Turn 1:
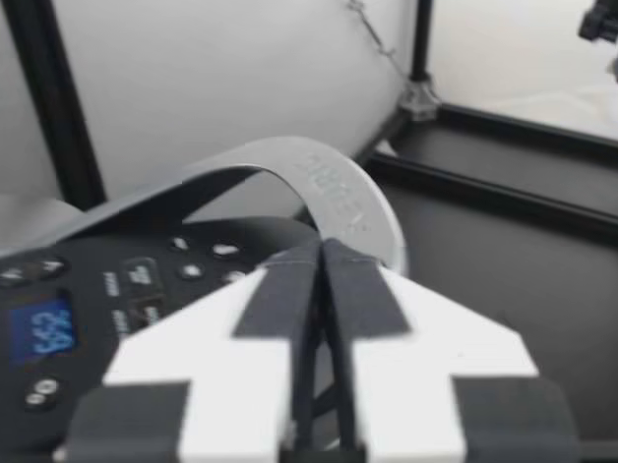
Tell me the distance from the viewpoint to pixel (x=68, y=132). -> 38.5cm.
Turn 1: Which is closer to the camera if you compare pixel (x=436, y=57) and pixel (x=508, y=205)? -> Pixel (x=508, y=205).
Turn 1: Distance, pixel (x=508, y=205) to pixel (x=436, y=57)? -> 29.3cm.
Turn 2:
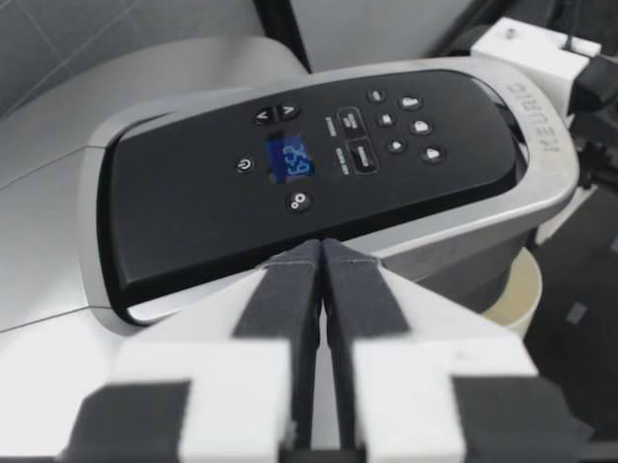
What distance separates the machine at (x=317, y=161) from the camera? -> 26.6cm.
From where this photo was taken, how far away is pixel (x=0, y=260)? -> 27.6cm.
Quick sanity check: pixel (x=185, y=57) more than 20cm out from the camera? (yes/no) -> Yes.
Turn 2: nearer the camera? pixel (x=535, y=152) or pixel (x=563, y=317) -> Pixel (x=535, y=152).
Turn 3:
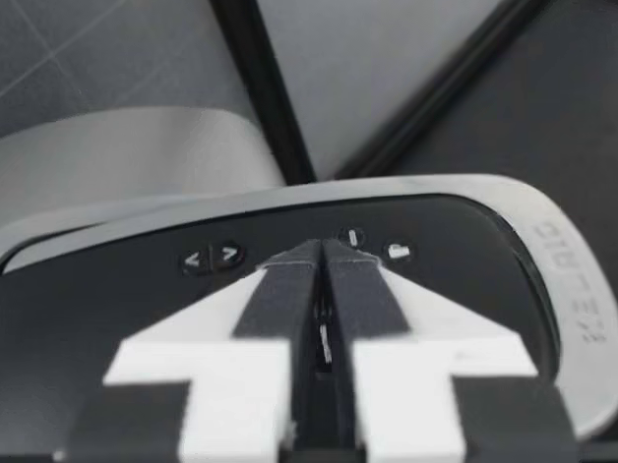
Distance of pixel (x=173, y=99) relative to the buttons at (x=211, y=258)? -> 20.6cm.
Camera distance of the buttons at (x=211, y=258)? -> 20.4cm.
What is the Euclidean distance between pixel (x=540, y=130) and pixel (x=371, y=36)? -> 18.4cm.
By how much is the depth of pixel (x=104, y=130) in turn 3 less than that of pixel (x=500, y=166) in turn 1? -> 43.6cm.
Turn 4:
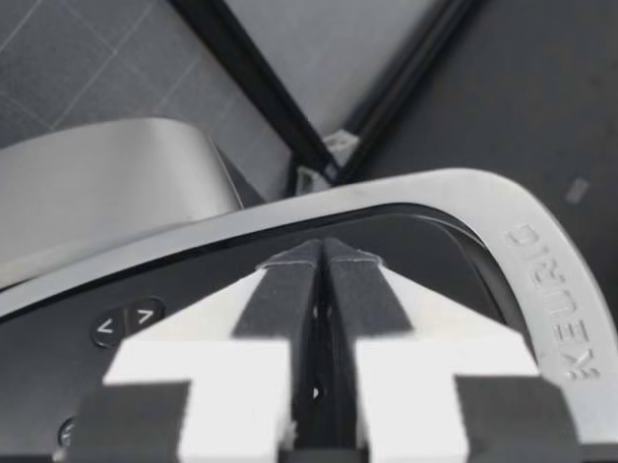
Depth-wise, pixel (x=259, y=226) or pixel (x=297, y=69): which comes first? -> Pixel (x=259, y=226).
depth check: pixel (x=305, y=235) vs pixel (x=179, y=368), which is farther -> Pixel (x=305, y=235).
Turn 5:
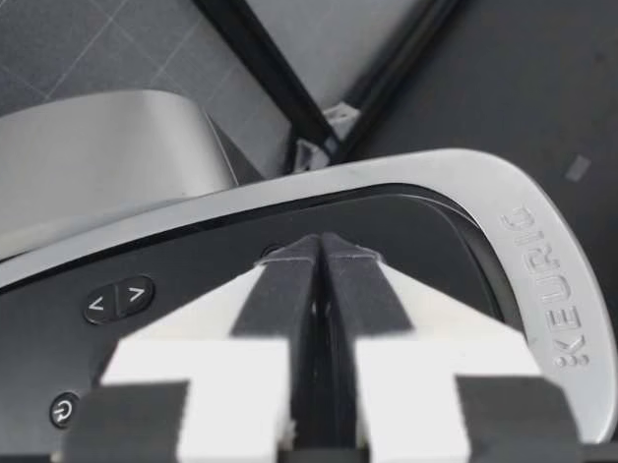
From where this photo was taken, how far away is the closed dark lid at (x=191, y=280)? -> 17.4cm.
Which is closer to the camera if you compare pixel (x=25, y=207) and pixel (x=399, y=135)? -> Pixel (x=25, y=207).
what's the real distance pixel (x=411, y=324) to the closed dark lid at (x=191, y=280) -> 10.9cm.
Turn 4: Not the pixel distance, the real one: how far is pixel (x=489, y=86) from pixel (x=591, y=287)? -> 35.9cm.
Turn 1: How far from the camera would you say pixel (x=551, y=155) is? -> 70.8cm.
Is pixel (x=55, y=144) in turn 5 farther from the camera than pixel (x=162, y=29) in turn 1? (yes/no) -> No.
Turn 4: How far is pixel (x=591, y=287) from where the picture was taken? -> 16.2cm.
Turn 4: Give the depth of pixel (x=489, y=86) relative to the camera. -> 49.0cm.
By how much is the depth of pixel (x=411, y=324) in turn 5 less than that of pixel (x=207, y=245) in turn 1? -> 13.7cm.
